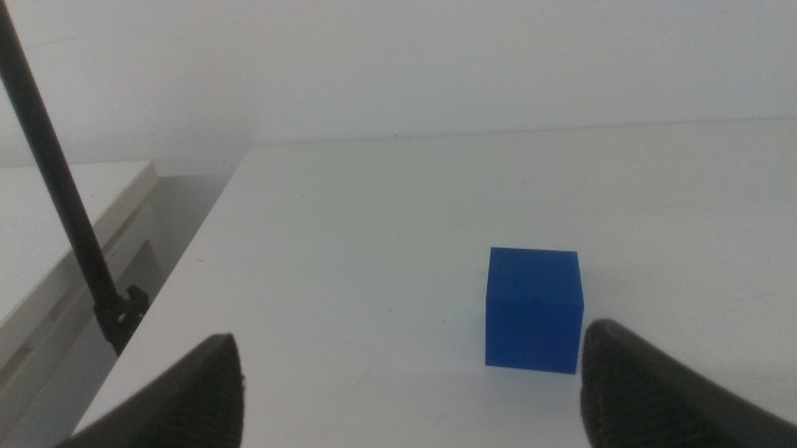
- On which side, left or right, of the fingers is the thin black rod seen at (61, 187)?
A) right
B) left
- B) left
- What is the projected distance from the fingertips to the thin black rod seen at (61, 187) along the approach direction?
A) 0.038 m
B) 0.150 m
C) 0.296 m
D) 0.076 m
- C) 0.296 m
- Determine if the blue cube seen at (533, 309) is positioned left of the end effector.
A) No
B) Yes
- A) No
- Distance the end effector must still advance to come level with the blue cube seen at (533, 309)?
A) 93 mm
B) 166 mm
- B) 166 mm
